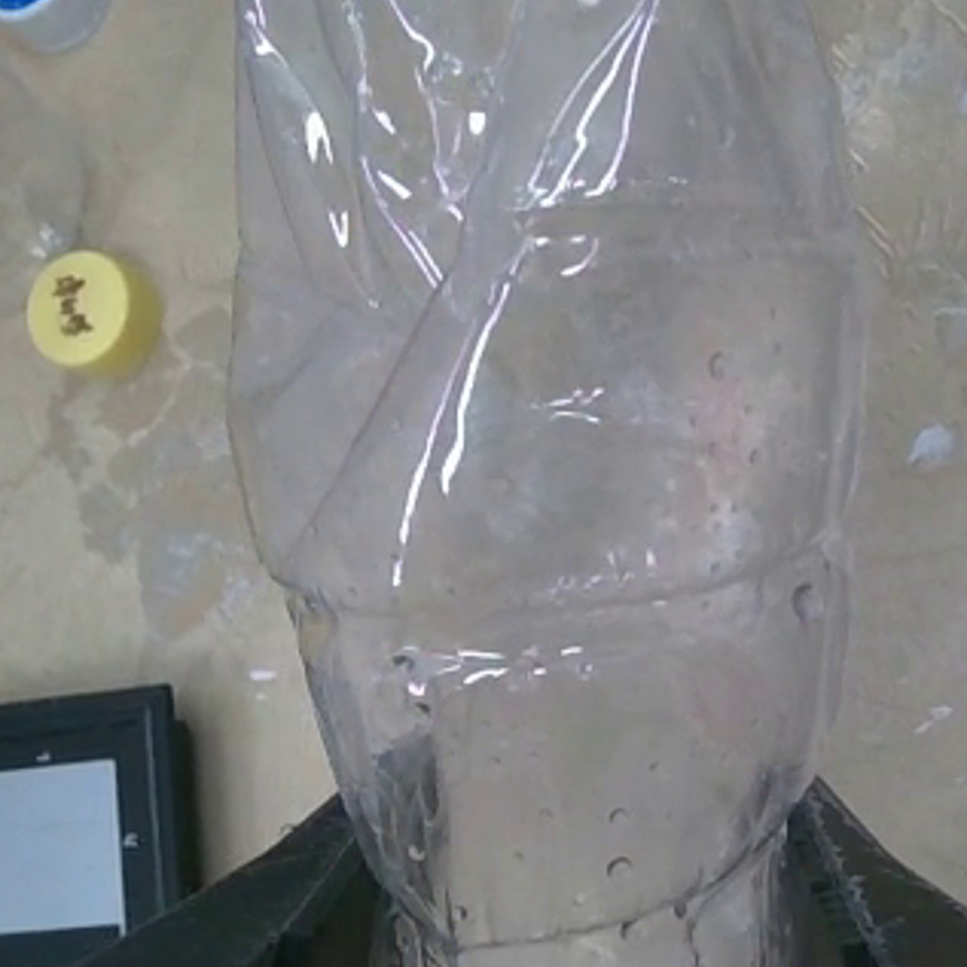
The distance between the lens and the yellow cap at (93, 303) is 285 millimetres.
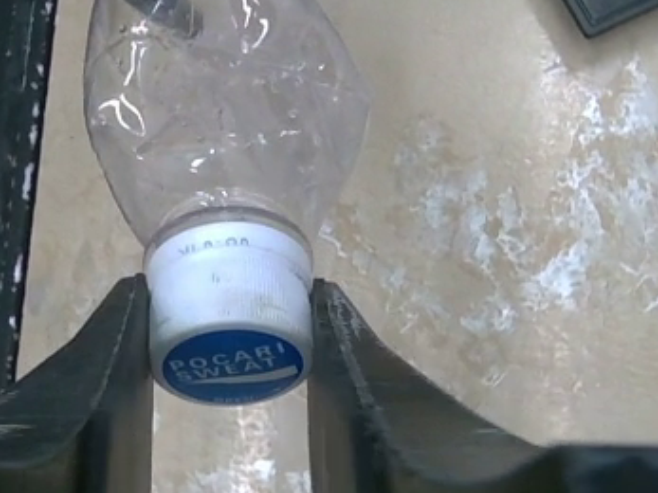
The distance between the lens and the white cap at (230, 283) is 123 millimetres.
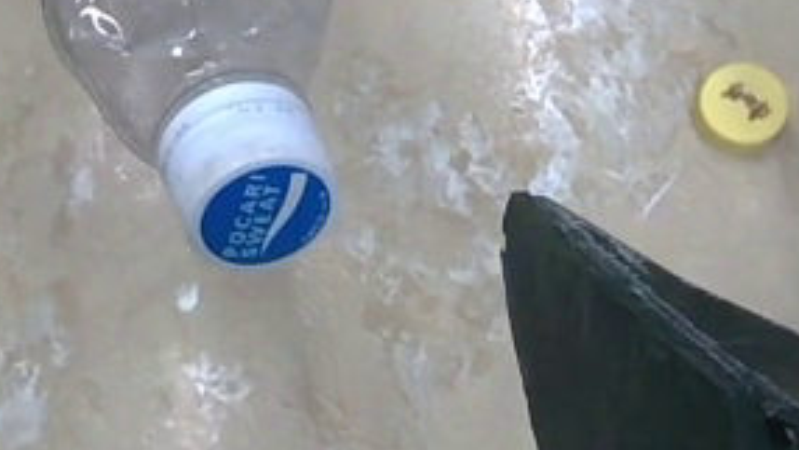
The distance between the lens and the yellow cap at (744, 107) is 373 millimetres.
